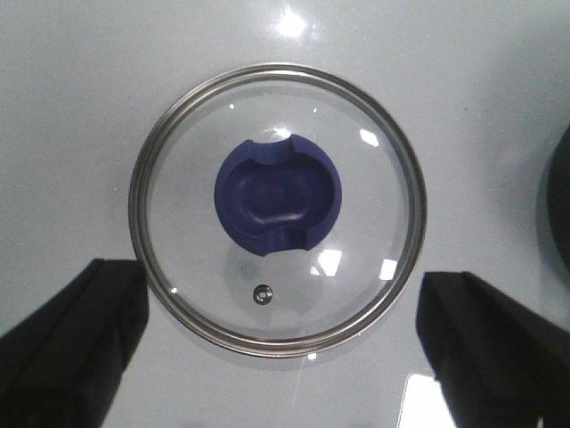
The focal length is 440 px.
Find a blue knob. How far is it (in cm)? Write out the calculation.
Position in the image: (277, 193)
Edge pixels: (214, 202), (341, 189)
Span in the image = √((341 - 214)² + (202 - 189)²) = 128 px
Physical span ≈ 6.1 cm
Depth = focal length × physical span / span in the image = 440 × 6.1 / 128 = 21.0 cm
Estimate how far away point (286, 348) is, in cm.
25.2
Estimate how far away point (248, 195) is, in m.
0.213
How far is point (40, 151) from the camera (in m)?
0.267
